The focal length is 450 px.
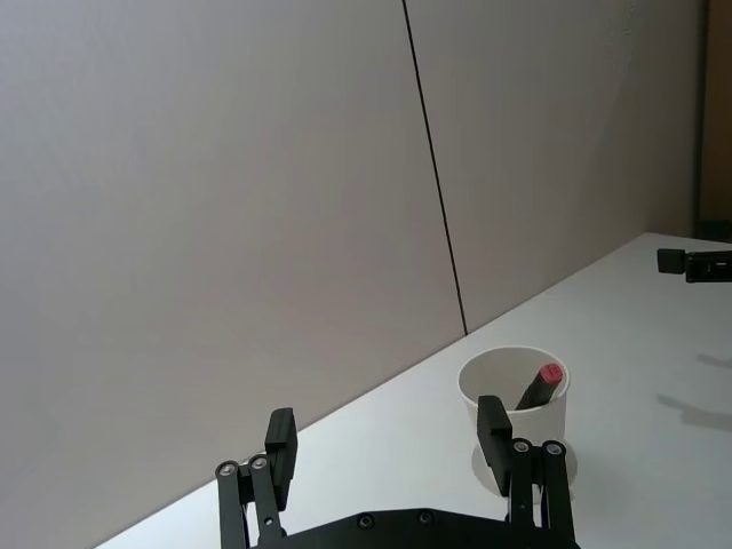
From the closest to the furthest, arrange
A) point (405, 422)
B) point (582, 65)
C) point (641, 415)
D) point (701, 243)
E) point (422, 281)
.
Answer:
point (641, 415)
point (405, 422)
point (422, 281)
point (582, 65)
point (701, 243)

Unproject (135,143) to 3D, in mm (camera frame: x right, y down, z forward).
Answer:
(-204, -109, 392)

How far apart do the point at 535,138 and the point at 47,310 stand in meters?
0.605

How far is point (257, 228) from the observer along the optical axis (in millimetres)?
463

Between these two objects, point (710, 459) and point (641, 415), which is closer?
point (710, 459)

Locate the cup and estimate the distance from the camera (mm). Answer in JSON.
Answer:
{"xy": [528, 424], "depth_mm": 326}

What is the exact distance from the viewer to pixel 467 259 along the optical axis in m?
0.613

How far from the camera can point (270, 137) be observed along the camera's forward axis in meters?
0.450

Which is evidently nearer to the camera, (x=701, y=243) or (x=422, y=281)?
(x=422, y=281)

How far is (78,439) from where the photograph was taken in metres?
0.420

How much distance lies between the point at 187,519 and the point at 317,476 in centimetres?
13.5

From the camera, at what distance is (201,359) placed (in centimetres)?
46.4

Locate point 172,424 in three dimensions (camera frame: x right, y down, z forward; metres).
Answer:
(-0.202, 0.162, 0.462)

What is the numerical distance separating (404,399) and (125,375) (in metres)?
0.300

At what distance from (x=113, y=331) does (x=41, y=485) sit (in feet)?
0.513

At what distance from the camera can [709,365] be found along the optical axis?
473 mm

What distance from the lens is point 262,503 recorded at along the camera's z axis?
0.477 feet

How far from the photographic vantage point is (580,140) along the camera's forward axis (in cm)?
67.0
